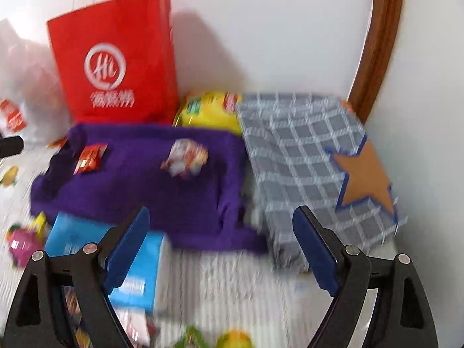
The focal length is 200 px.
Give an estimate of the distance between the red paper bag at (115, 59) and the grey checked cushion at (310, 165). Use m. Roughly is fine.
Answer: That's roughly 0.37 m.
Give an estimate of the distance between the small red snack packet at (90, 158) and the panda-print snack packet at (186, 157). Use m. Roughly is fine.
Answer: That's roughly 0.18 m.
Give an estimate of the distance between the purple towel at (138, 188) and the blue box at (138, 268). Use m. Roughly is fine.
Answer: That's roughly 0.15 m.
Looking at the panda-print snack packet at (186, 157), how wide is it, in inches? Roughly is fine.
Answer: Approximately 2 in.
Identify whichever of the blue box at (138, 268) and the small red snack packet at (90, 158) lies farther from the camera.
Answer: The farther one is the small red snack packet.
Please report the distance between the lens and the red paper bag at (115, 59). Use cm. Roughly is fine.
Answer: I'd say 28 cm.
